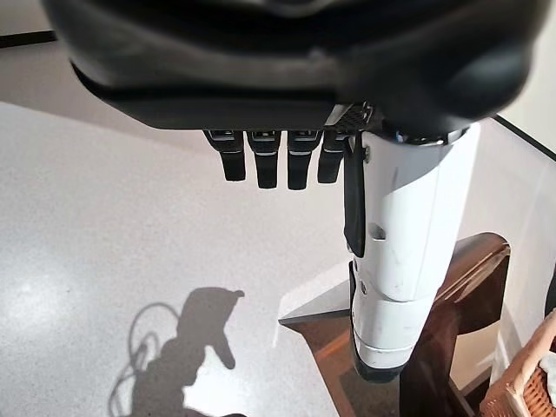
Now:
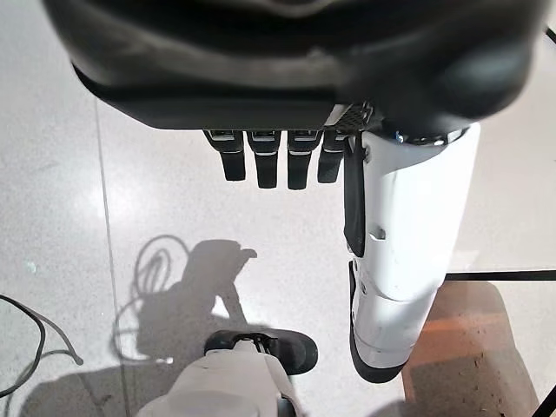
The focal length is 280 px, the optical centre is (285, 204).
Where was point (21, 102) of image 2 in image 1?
out of view
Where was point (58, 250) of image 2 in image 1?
out of view
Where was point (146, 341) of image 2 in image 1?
out of view
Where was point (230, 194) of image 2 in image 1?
[123, 304]
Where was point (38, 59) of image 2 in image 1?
out of view
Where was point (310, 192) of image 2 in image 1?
[205, 265]
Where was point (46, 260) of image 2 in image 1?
out of view
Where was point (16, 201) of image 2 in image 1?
out of view
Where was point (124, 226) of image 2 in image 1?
out of view
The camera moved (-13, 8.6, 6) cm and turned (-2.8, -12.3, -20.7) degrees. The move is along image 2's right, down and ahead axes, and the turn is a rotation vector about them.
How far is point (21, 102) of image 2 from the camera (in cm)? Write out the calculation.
Same point in image 1: out of view, so can't triangulate
Depth: about 53.4 cm
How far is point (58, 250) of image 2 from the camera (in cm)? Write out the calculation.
Same point in image 1: out of view, so can't triangulate
Depth: about 44.8 cm
